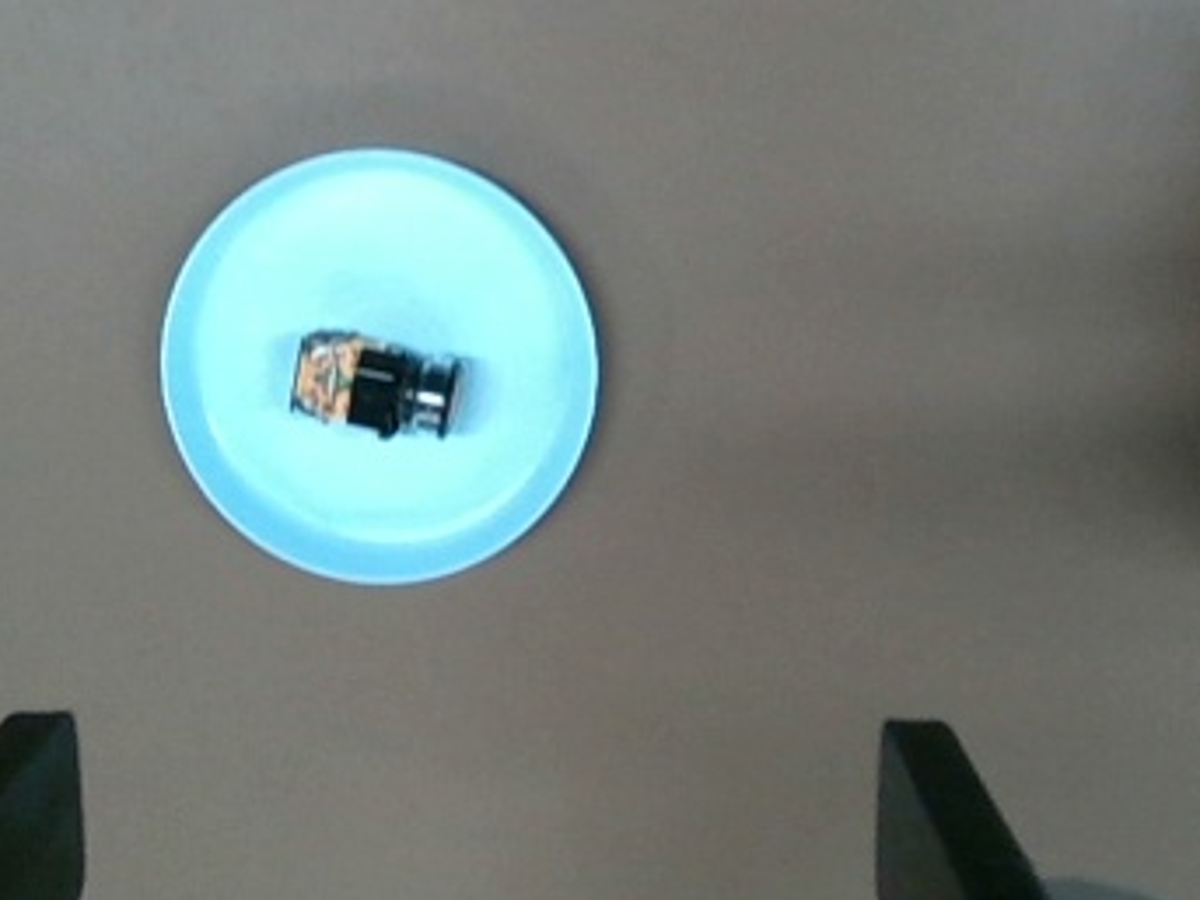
Input: Measure the width of the blue plate from the image. Tell me briefly.
Output: The width of the blue plate is 0.186 meters.
